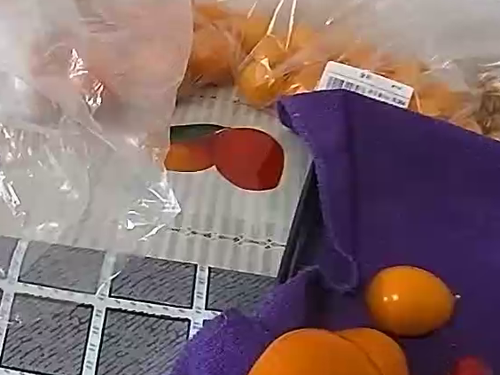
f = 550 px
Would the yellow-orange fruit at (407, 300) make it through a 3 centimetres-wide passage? No.
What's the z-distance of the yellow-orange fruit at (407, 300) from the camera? I'd say 232 millimetres.
